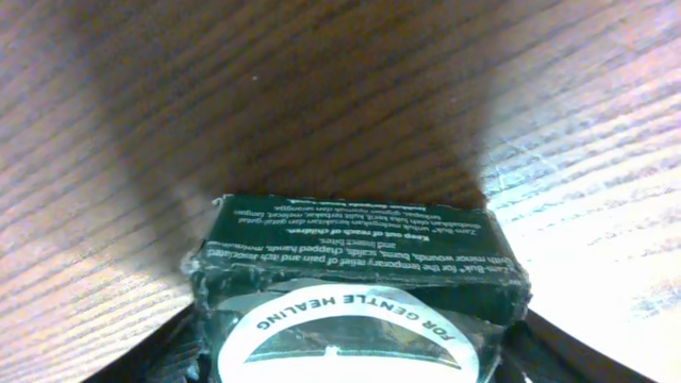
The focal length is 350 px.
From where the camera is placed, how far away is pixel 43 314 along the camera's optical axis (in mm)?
104

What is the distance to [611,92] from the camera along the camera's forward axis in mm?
68

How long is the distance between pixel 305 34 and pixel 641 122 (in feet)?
0.232

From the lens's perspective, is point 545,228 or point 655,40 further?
point 545,228

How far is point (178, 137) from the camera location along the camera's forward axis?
0.075 metres

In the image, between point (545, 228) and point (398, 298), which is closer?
point (398, 298)

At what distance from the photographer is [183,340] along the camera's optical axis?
0.237 feet

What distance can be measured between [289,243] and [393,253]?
20 millimetres

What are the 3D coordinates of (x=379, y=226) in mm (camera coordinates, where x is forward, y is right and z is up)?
(72, 9, -8)

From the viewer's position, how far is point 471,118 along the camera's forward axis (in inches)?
2.80

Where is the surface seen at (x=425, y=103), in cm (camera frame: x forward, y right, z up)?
(7.0, 1.8, 1.7)

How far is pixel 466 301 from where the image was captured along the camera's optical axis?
2.43 inches

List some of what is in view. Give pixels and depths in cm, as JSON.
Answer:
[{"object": "dark green balm carton", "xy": [356, 270], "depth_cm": 6.1}]

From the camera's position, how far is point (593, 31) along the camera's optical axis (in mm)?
62

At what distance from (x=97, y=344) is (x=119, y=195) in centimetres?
6.2

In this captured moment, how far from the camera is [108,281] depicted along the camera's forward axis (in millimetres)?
96

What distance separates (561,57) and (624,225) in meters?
0.047
